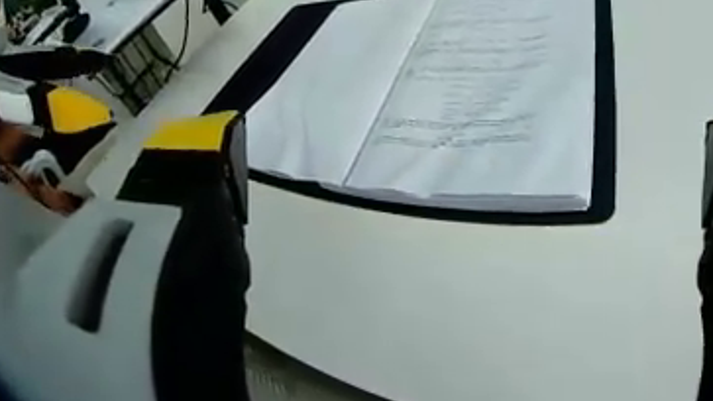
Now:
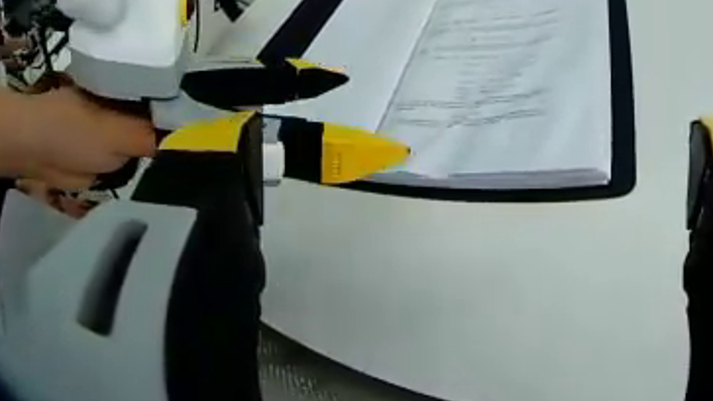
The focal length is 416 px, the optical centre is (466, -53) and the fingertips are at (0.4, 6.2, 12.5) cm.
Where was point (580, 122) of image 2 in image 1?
[563, 150]
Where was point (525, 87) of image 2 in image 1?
[510, 112]
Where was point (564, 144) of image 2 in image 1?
[547, 170]
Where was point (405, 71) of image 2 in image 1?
[392, 90]
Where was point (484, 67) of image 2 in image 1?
[470, 90]
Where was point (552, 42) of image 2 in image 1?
[539, 68]
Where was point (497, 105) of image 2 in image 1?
[483, 128]
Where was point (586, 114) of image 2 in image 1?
[569, 142]
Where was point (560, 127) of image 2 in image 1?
[544, 153]
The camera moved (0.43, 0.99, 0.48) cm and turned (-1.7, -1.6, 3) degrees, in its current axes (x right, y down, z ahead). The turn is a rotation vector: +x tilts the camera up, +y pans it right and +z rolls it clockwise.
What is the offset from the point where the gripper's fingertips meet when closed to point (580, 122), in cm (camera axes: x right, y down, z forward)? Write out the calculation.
In image 1: (563, 150)
Lens distortion: too large to triangulate
Estimated depth ~ 24.5 cm
Right of the camera ~ 7.4 cm
Down from the camera ~ 11.3 cm
Offset = (right, down, depth) - fingertips = (7.4, 11.3, 24.5) - (0.4, 6.2, 12.5) = (7.0, 5.1, 12.0) cm
Between the fingers? no
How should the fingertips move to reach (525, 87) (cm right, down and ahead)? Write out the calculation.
In image 1: (510, 112)
Lens distortion: small
Corrected for the turn = (510, 112) rotated by (1.7, 1.6, -3) degrees = (529, 96)
Parallax in y = 96 - 87 = 9 px, too small to triangulate
Estimated depth ~ 29.4 cm
Right of the camera ~ 4.4 cm
Down from the camera ~ 10.4 cm
Offset = (right, down, depth) - fingertips = (4.4, 10.4, 29.4) - (0.4, 6.2, 12.5) = (4.0, 4.2, 16.9) cm
Between the fingers? no
